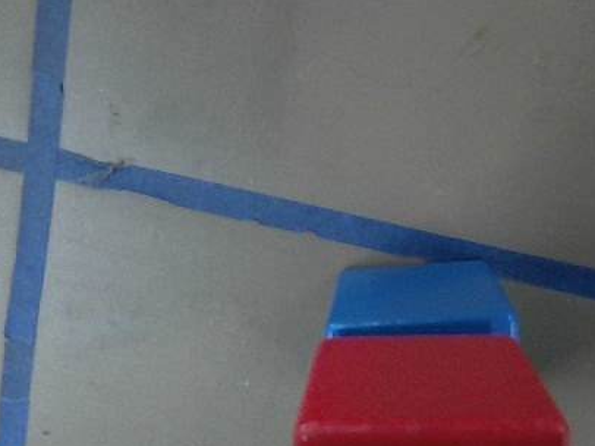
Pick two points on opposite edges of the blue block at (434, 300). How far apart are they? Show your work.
Actual size ≈ 4.9 cm
Endpoints: (331, 300), (507, 300)
Apparent size = 507 - 331 = 176 px
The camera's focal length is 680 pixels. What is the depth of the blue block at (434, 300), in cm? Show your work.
Depth = focal length × actual size / apparent size = 680 × 4.9 / 176 = 18.9 cm
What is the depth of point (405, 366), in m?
0.151
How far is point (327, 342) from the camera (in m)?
0.167
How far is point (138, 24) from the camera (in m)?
0.204
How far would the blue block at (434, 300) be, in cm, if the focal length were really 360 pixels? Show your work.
Depth = focal length × actual size / apparent size = 360 × 4.9 / 176 = 10.0 cm
